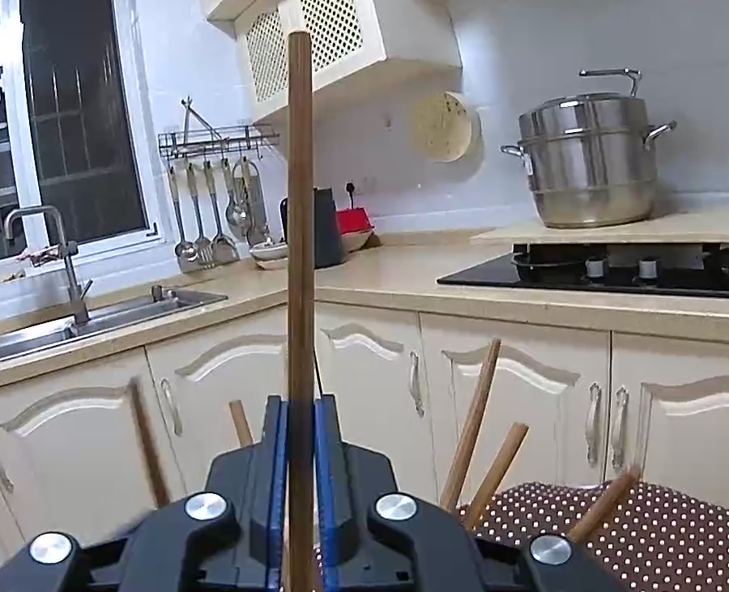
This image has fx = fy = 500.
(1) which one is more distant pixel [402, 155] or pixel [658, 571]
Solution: pixel [402, 155]
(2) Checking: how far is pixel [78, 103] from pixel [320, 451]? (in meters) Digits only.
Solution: 1.82
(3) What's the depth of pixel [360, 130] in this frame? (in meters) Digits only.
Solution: 1.81
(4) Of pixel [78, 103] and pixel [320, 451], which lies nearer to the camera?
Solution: pixel [320, 451]
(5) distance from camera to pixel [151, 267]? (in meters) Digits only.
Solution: 1.60
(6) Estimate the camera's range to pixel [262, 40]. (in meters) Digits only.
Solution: 1.60
